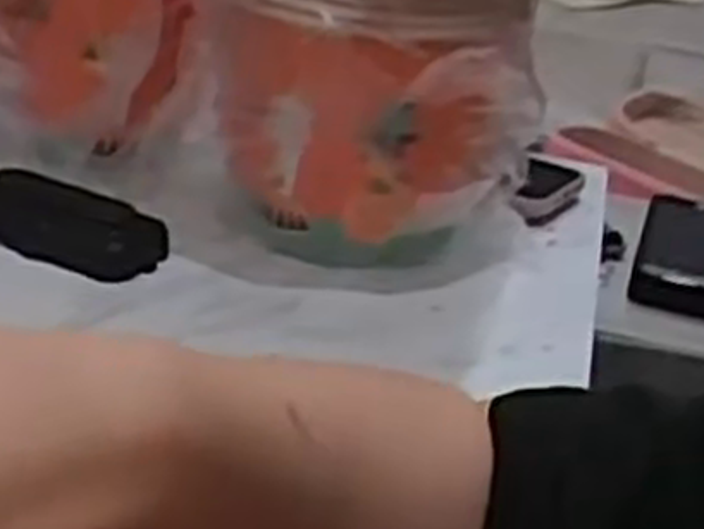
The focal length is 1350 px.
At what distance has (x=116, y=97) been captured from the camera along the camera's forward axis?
0.722 m

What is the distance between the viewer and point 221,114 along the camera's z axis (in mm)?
644

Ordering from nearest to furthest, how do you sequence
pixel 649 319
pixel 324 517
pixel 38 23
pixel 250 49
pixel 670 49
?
1. pixel 324 517
2. pixel 250 49
3. pixel 38 23
4. pixel 649 319
5. pixel 670 49

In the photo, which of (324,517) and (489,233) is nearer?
(324,517)

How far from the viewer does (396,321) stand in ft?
2.178

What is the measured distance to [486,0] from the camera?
633mm

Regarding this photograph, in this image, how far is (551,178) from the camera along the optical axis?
31.92 inches

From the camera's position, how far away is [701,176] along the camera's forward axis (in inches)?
53.42

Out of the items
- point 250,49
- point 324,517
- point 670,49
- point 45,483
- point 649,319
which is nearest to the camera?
point 45,483

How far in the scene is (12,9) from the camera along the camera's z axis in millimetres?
702

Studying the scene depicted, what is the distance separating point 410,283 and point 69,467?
1.596ft

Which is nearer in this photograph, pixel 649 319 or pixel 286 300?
pixel 286 300

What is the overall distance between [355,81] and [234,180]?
0.334 feet

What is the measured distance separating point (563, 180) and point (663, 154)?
1.911 ft

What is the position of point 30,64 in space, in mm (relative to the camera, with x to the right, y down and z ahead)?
(-172, -106, 713)

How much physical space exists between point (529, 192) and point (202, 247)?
199mm

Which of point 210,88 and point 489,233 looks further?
point 489,233

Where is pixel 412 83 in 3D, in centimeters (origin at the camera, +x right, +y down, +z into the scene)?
(2.8, -8.3, 61.9)

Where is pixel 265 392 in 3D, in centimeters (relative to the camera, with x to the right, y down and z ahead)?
(-2.0, 2.9, 31.3)

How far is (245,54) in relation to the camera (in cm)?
62.3

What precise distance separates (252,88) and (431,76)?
8.5cm

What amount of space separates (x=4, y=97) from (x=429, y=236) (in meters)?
0.242

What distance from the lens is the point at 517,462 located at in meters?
0.417
